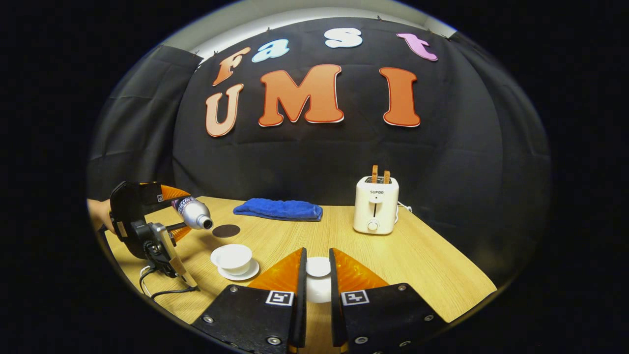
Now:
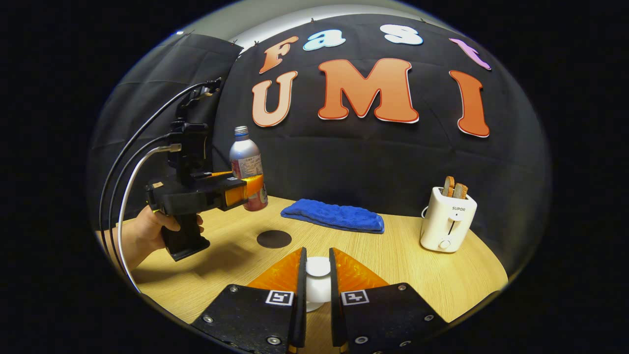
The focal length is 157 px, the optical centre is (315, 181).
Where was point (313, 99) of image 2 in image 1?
[255, 109]
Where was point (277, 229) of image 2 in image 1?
[229, 224]
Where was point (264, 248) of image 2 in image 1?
[217, 238]
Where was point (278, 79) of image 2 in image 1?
[227, 92]
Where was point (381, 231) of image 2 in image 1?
[317, 219]
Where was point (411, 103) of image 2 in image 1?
[336, 104]
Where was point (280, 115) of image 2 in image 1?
[229, 125]
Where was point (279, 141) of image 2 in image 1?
[229, 149]
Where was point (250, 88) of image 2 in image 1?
[204, 100]
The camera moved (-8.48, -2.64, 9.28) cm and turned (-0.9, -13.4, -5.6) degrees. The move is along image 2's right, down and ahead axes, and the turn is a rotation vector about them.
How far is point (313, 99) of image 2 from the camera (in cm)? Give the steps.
In image 1: (255, 109)
Lens distortion: too large to triangulate
Depth ≈ 58.2 cm
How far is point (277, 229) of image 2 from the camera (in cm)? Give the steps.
In image 1: (229, 224)
Lens distortion: too large to triangulate
Depth ≈ 45.5 cm
